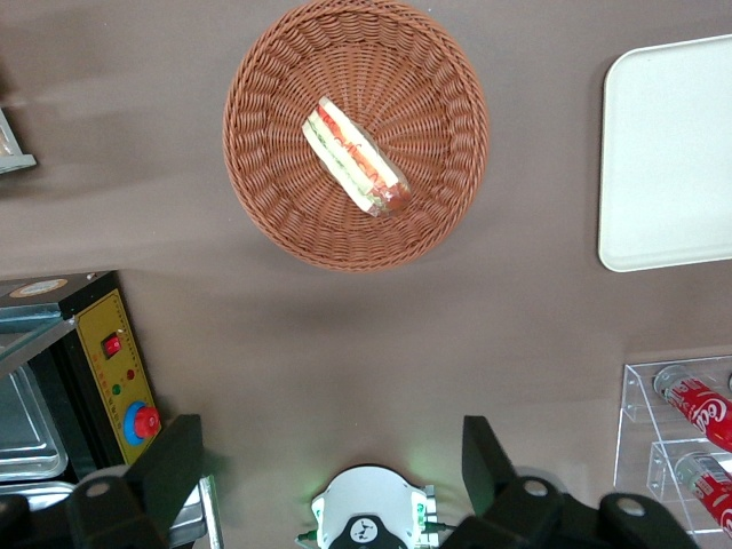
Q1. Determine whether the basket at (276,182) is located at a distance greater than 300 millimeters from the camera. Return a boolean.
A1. True

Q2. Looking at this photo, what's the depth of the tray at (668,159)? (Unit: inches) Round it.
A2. 21 inches.

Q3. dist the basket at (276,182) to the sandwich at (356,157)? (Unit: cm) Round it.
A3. 14 centimeters.

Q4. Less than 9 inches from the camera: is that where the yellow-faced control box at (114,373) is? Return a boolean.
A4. False

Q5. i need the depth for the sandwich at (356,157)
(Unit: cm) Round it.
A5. 45 centimeters.

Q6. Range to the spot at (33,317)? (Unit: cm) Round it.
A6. 48 centimeters.

